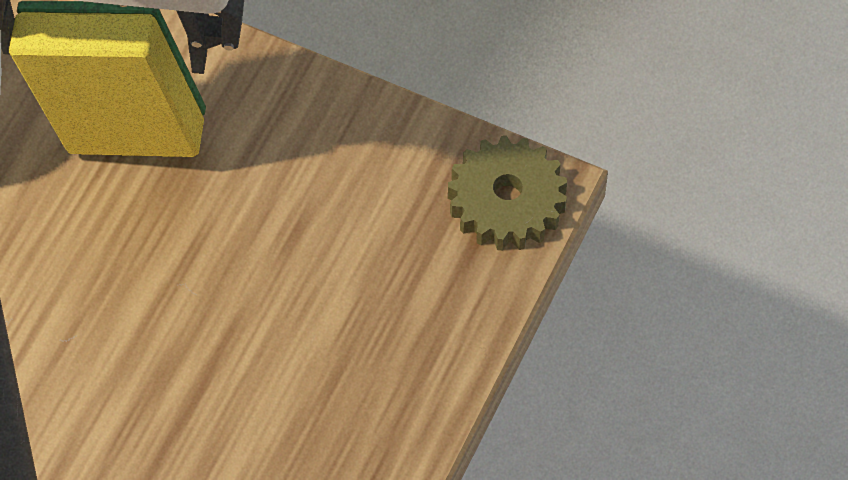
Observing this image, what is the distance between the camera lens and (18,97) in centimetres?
154.4

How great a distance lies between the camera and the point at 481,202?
150.4 cm

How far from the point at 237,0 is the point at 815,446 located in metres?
0.864

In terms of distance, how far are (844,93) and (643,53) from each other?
15.2 centimetres

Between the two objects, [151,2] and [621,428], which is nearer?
[151,2]

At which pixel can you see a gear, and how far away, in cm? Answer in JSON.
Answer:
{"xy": [499, 212], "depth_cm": 150.1}

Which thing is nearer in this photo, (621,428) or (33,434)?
(33,434)

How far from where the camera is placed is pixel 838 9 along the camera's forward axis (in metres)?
2.308

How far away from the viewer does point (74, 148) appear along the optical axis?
4.961ft

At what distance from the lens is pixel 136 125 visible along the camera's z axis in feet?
4.860

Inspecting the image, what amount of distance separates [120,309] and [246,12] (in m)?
0.841

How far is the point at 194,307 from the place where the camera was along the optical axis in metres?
1.488

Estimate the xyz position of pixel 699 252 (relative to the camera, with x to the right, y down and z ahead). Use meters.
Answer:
(0.199, 0.009, 2.206)

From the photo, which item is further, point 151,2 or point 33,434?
point 33,434

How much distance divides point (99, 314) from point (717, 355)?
77.5 centimetres

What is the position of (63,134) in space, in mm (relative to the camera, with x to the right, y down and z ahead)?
(-177, -52, 1499)

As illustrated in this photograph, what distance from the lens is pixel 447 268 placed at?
149.9cm

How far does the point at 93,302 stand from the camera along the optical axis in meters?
1.488
